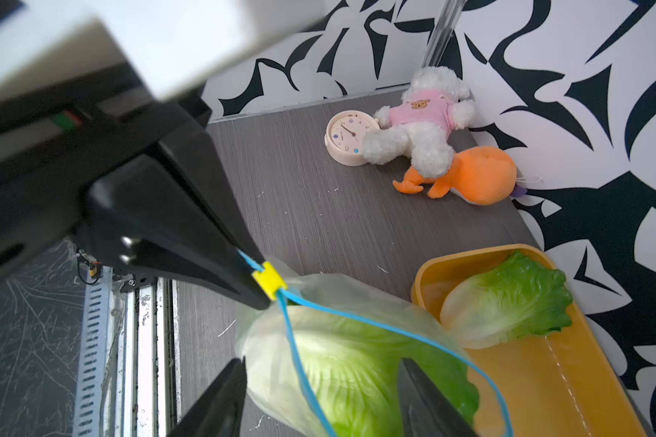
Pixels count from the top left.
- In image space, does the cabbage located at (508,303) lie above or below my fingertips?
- In the picture, the cabbage located at (508,303) is above the fingertips.
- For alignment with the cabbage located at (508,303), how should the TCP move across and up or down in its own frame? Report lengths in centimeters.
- Move 25.2cm right and 16.1cm down.
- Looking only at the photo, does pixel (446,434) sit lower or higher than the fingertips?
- In the photo, pixel (446,434) appears lower than the fingertips.
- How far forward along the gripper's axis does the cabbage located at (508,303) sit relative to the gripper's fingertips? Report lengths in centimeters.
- Around 21.2cm forward.
